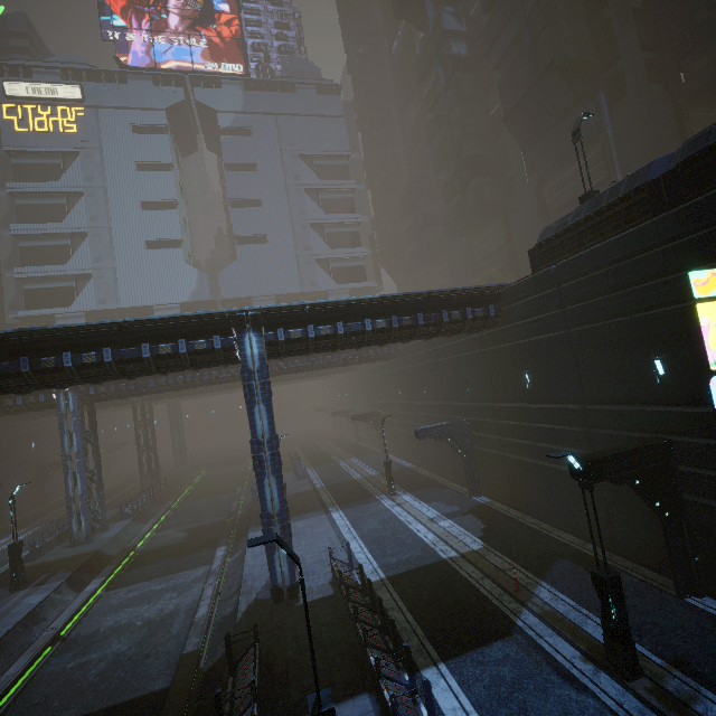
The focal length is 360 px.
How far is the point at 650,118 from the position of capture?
24.6 meters

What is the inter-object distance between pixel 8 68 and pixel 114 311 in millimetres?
37273

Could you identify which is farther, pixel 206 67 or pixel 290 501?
pixel 206 67

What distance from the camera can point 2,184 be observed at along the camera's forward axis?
2015 inches

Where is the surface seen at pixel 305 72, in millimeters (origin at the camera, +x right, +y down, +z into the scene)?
(-9400, -51649, 64688)

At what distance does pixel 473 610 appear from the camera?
40.3 ft

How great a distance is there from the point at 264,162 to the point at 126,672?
62.4 m

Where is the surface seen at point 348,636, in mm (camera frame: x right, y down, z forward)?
(-319, 9325, 12008)

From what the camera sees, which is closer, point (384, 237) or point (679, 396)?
point (679, 396)

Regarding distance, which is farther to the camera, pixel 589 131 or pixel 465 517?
pixel 589 131

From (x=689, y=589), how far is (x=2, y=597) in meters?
31.0

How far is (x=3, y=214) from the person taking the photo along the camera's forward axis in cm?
5081

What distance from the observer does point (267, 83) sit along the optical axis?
196 ft

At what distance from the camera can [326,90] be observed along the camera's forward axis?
62844 millimetres

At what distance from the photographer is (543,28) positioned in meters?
27.3

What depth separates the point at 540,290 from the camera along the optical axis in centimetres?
1603

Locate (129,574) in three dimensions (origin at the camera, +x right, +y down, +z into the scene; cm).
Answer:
(-1416, 1340, 2216)

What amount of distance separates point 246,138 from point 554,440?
62799 mm

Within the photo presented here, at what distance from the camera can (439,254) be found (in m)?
49.9

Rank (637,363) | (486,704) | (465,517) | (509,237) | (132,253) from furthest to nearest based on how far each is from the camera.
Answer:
(132,253) → (509,237) → (465,517) → (637,363) → (486,704)

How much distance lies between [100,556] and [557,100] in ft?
155

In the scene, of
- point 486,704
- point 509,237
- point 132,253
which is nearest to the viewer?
point 486,704

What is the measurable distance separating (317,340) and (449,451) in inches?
596
